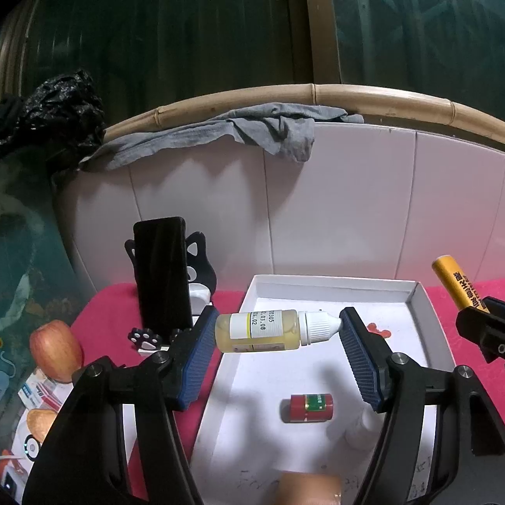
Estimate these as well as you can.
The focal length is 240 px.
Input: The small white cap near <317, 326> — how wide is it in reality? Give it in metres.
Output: 0.014 m
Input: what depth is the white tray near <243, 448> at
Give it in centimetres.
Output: 17.5 cm
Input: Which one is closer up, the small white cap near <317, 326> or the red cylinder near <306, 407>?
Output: the small white cap
